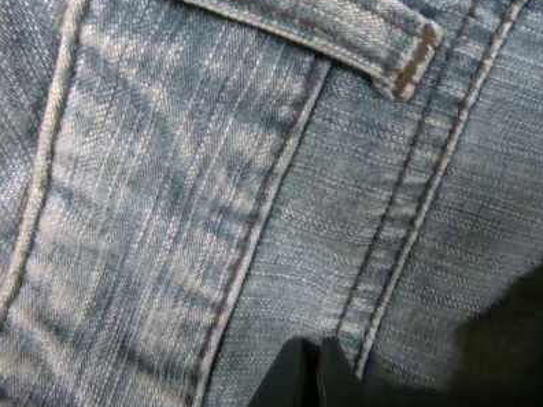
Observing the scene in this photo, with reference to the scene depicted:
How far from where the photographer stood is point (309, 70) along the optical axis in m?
0.098

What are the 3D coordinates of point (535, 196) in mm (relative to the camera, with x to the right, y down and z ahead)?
(63, -2, 99)

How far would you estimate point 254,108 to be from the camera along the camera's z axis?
10.0 centimetres

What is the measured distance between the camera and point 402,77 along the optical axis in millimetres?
98

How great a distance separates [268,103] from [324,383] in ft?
0.194

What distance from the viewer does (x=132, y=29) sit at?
0.326ft

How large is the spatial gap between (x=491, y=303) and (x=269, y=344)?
2.14 inches

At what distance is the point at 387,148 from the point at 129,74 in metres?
0.059

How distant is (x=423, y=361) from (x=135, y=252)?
7.2 cm

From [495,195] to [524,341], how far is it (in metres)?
0.038

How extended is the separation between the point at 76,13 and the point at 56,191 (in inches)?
1.50

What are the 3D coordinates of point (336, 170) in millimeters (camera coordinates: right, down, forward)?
(15, -7, 100)

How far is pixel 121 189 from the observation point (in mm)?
101

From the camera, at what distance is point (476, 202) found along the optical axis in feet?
0.329

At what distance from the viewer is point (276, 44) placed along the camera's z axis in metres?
0.098

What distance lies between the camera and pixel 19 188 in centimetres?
9.9

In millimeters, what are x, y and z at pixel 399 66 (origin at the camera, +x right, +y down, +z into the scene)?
(29, -31, 98)

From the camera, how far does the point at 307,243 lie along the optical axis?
103 mm
